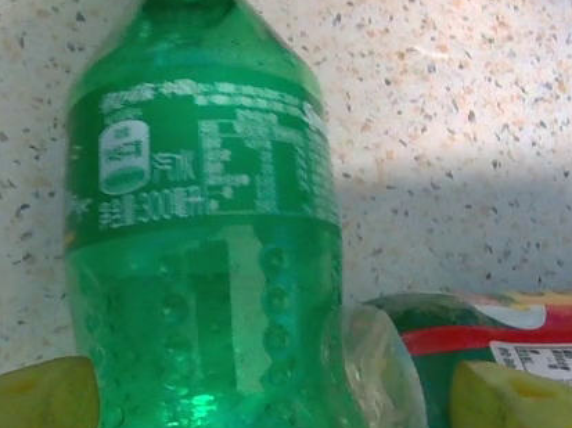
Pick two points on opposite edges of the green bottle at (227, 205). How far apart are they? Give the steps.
Physical span ≈ 5.6 cm
Edges: (65, 214), (334, 200)
Span in the image = √((334 − 65)² + (214 − 200)²) = 269 px
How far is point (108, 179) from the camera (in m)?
0.104
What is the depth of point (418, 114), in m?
0.180
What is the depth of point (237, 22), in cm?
12.3
